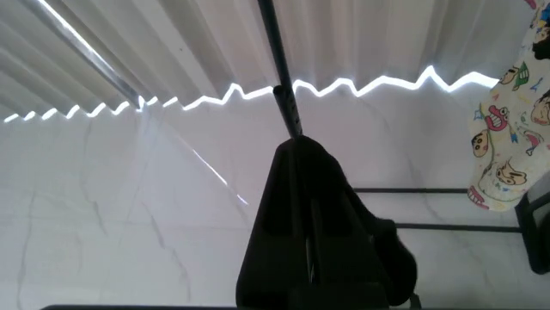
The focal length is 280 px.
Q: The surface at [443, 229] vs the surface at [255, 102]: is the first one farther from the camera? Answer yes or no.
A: no
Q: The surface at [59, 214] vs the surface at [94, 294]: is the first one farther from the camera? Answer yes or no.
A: yes
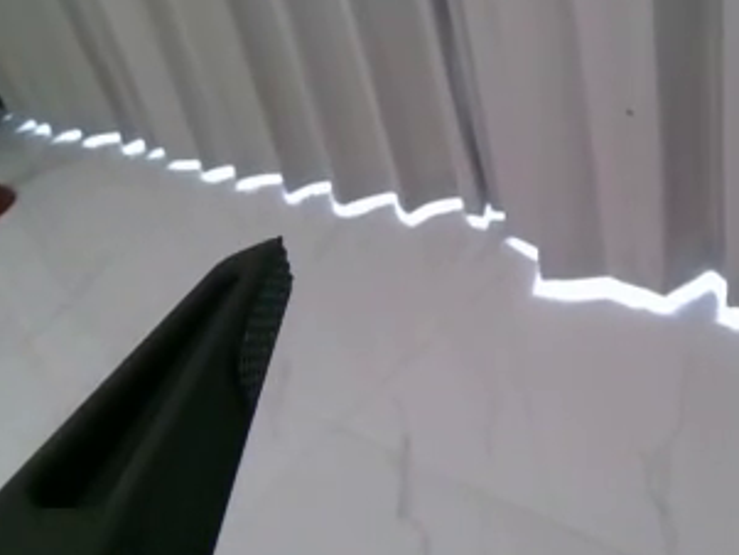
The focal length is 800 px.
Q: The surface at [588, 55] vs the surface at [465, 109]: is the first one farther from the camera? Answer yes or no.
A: no
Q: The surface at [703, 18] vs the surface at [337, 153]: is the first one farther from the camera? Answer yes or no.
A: no
